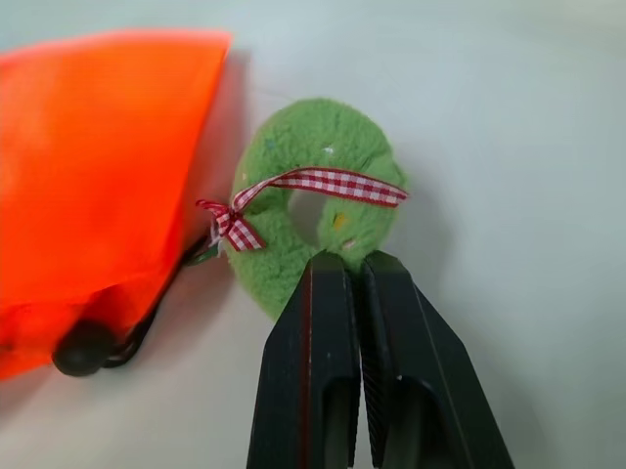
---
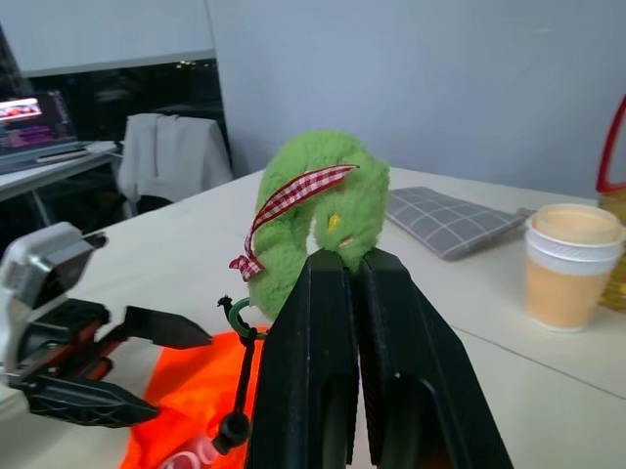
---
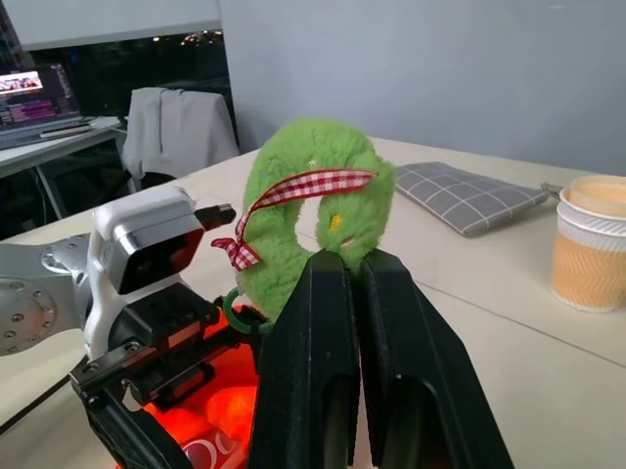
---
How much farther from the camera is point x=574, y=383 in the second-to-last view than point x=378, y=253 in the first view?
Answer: 205 mm
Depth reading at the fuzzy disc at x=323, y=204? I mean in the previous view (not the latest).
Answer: 100 mm
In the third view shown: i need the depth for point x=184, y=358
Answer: 203 mm
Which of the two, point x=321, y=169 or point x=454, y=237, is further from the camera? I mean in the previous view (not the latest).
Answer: point x=454, y=237
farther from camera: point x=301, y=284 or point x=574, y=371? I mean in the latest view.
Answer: point x=574, y=371
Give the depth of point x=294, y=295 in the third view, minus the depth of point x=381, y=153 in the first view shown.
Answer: -32 mm
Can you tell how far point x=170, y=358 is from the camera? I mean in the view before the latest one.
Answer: 357 mm
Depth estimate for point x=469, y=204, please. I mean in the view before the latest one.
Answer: 545 mm
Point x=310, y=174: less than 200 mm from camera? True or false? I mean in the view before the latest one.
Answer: true
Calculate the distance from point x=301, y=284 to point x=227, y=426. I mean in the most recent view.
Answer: 179 mm
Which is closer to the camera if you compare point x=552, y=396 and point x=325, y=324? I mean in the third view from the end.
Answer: point x=325, y=324
